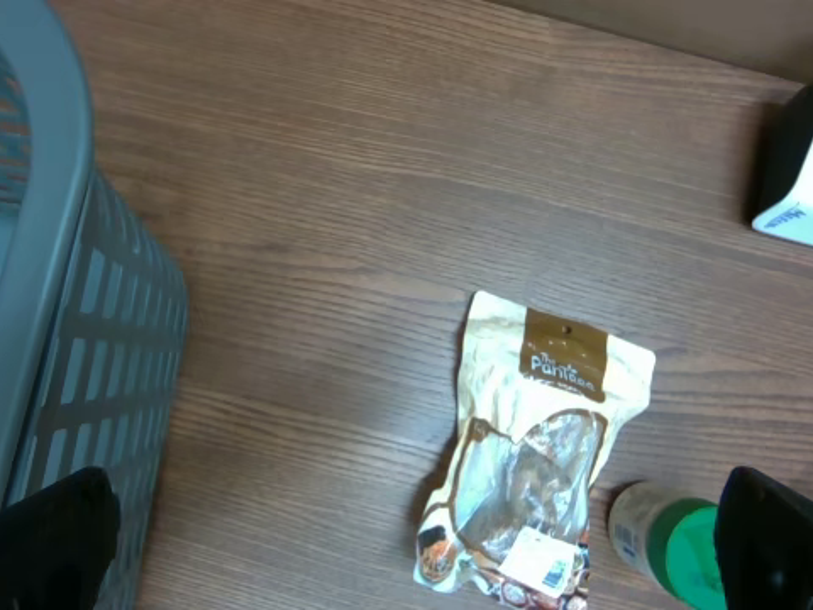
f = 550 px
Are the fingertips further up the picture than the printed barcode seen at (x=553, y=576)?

Yes.

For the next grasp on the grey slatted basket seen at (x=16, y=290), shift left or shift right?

Left.

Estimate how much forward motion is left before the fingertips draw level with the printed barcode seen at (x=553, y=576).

About 19.4 centimeters.

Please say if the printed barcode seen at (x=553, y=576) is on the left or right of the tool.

Right.

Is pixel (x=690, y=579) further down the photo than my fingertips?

Yes.

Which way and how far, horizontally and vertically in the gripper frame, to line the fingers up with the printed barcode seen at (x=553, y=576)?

Right: 11.7 centimeters / down: 27.1 centimeters.

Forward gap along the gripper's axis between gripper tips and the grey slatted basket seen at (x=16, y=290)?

About 7.0 centimeters.

